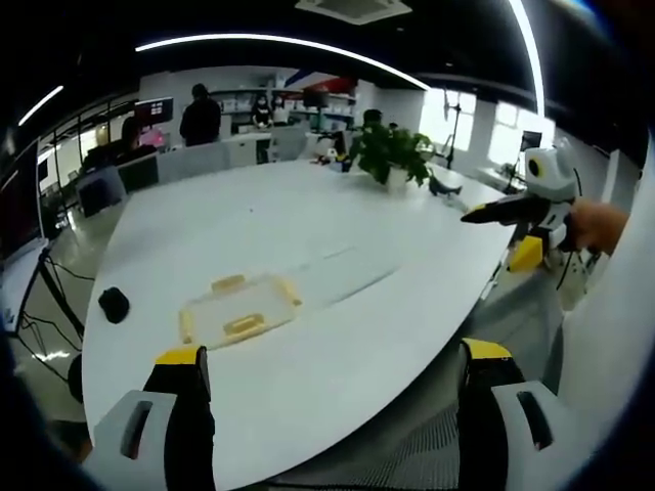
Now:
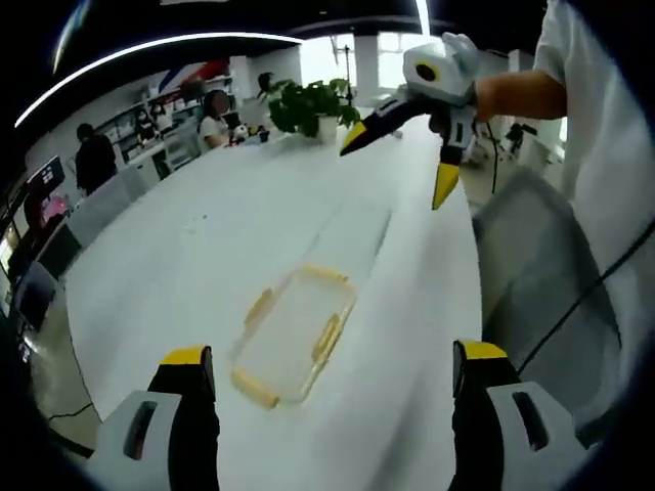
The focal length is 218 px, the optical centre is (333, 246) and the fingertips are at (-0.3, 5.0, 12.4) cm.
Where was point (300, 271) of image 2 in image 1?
[274, 280]
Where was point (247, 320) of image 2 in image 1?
[214, 285]
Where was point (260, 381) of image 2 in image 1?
[191, 325]
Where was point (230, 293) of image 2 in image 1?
[224, 266]
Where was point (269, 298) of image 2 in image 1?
[240, 282]
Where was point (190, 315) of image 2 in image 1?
[192, 266]
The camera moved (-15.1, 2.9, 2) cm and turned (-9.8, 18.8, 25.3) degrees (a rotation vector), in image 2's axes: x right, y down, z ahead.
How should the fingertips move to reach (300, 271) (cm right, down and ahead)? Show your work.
Same point in image 1: (274, 280)
Lens distortion: small
Corrected for the turn = (274, 280) rotated by (9.8, -18.8, -25.3) degrees = (207, 287)
Shift in x = 207 − 300 = -93 px
Pixels from centre = 207 − 333 = -126 px
Depth = (focal length × move right − pixels from centre × move ahead) / shift = (218 × (-15.1) − (-126) × 2) / (-93) = (-3291.8 − (-252)) / (-93) = -3039.8 / (-93) = 32.7 cm
Right of the camera = (x − centre x) × depth / focal length = (300 − 333) × 32.7 / 218 = -5.0 cm
Down from the camera = (y − centre y) × depth / focal length = (271 − 246) × 32.7 / 218 = 3.8 cm
From the fingertips = (right, down, depth) − fingertips = (-5.0, 3.8, 32.7) − (-0.3, 5.0, 12.4) = (-4.7, -1.2, 20.3) cm
Between the fingers? no
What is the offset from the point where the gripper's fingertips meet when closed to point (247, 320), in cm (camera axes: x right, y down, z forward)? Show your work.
Same point in image 1: (214, 285)
Lens distortion: too large to triangulate
Estimated depth ≈ 24.2 cm
Right of the camera ≈ -10.6 cm
Down from the camera ≈ 9.1 cm
From the fingertips = (right, down, depth) − fingertips = (-10.6, 9.1, 24.2) − (-0.3, 5.0, 12.4) = (-10.3, 4.1, 11.8) cm
Between the fingers? no
